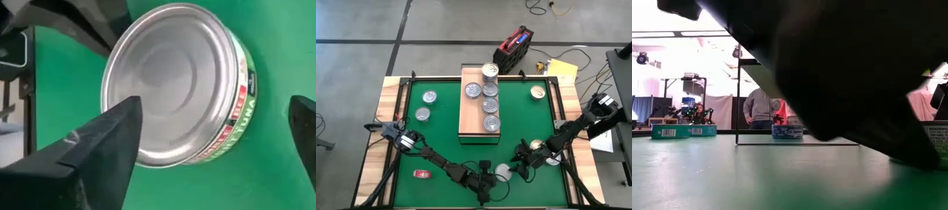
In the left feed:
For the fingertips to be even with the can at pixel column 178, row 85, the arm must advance 29 millimetres.
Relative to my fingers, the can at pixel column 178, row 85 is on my left.
